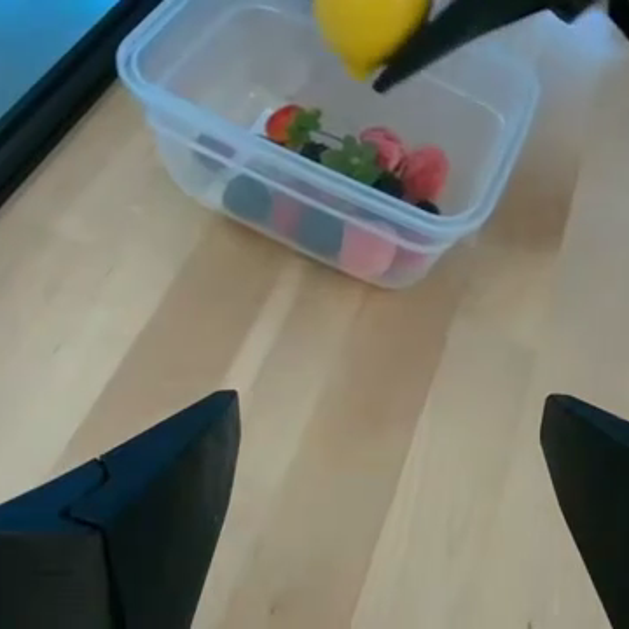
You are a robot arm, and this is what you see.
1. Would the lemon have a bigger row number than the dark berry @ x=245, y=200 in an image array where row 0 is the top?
no
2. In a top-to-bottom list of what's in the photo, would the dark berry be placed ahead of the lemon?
no
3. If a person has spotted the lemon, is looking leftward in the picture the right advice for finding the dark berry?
yes
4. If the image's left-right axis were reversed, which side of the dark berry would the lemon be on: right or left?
left
